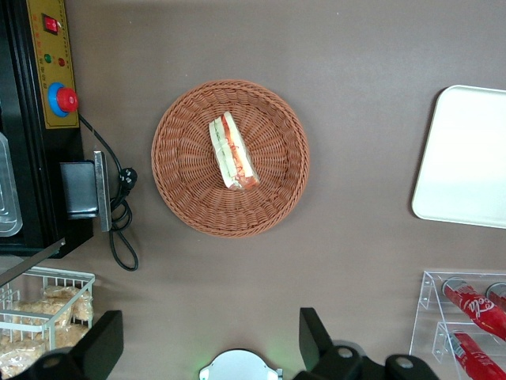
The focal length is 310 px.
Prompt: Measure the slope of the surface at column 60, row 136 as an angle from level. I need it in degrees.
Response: 88 deg

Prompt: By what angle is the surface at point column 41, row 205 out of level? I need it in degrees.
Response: 59 deg

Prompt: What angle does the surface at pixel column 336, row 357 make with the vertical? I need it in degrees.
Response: 7 deg

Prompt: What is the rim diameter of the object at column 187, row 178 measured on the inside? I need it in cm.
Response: 27 cm

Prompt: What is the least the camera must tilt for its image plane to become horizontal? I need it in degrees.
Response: 12 deg

